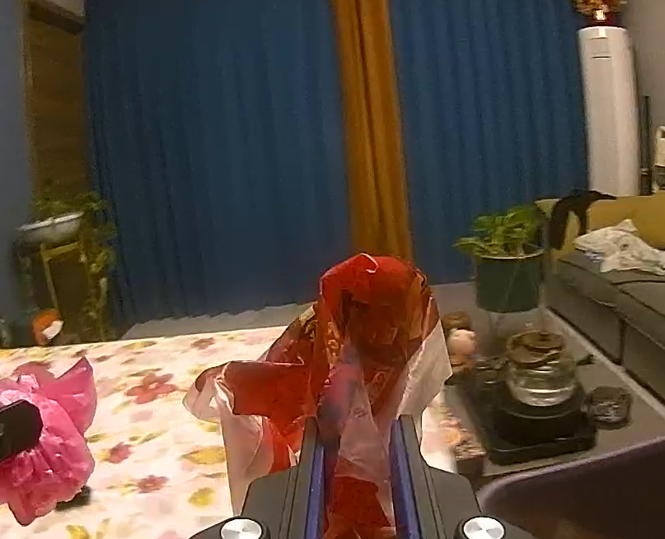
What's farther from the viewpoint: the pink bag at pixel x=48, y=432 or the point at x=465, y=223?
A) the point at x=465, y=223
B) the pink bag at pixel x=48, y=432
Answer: A)
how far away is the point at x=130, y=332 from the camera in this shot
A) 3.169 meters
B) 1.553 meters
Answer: A)
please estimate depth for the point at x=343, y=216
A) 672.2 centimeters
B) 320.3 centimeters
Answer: B)
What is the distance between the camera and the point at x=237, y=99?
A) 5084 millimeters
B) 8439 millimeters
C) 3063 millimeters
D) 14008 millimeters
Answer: C)
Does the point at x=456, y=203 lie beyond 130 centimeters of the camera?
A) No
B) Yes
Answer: B)
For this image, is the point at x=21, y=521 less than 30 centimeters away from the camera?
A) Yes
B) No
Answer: A)
